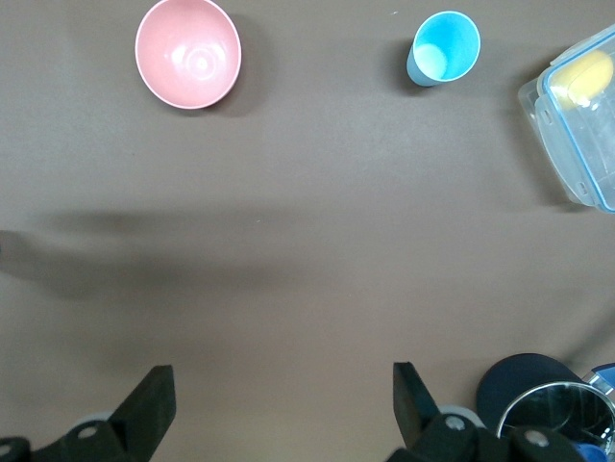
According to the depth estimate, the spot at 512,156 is 519 mm from the camera.
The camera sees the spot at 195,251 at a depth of 558 mm.
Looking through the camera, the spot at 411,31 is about 493 mm away.
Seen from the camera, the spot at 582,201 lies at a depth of 479 mm.
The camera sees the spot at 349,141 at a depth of 522 mm.
